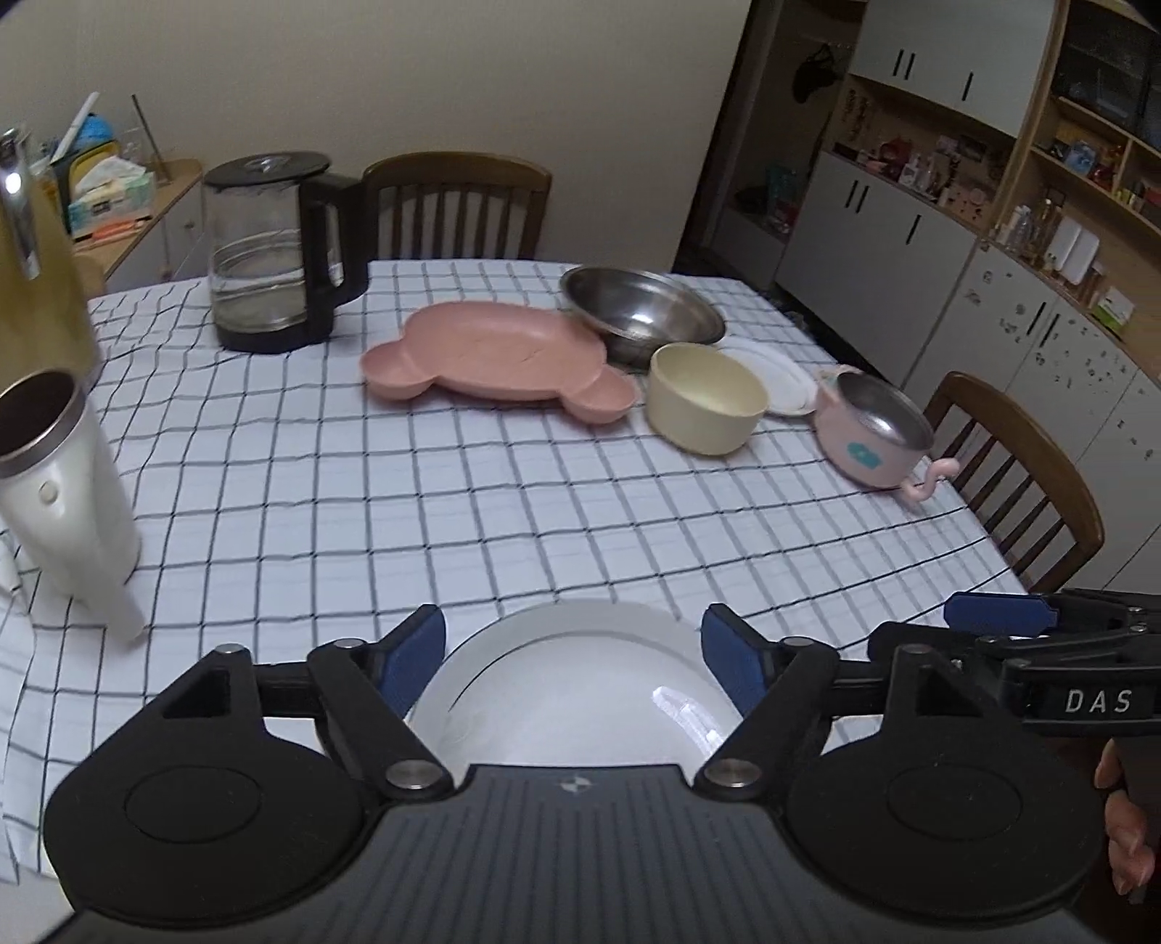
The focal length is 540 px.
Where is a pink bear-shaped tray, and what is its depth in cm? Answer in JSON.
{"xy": [494, 360], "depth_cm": 50.9}
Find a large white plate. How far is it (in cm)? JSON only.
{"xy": [574, 683], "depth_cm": 28.2}
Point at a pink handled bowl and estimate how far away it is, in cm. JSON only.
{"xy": [871, 433], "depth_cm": 44.4}
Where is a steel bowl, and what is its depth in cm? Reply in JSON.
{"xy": [643, 313], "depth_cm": 62.5}
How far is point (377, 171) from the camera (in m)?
0.973
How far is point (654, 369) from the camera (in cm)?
45.1
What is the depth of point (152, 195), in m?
0.610
